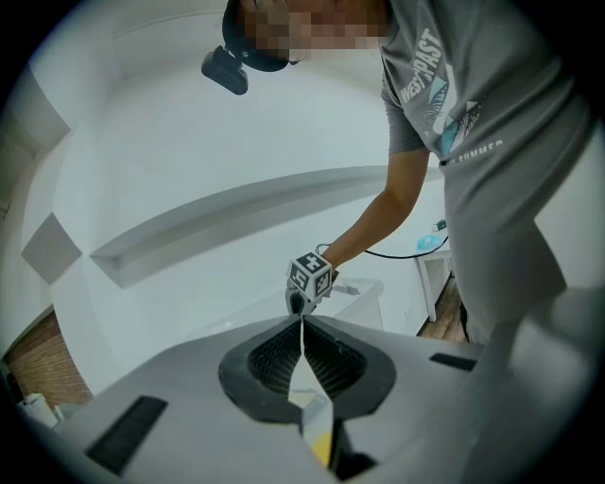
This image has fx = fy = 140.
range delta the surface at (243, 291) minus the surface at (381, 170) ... -14.8 inches.
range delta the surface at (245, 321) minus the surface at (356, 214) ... -12.4 inches.
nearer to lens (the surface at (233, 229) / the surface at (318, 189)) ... The surface at (233, 229).
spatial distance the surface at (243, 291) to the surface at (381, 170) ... 46.5 inches.
